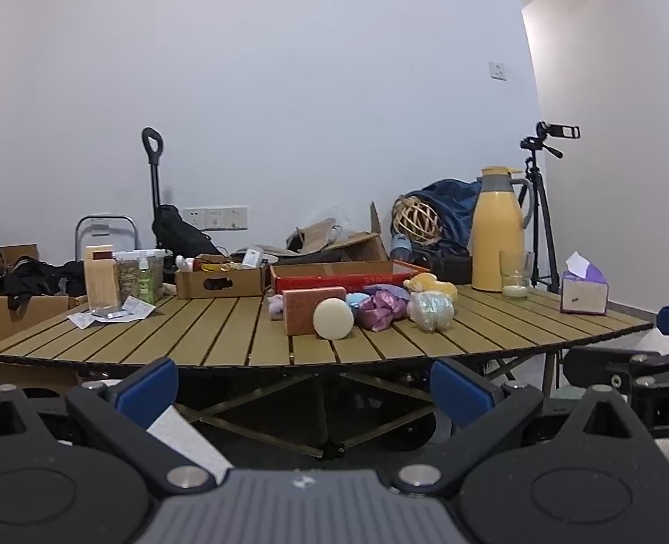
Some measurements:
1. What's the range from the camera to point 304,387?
0.63 metres
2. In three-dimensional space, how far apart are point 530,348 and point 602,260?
2.45 metres
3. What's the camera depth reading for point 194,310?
0.81 metres
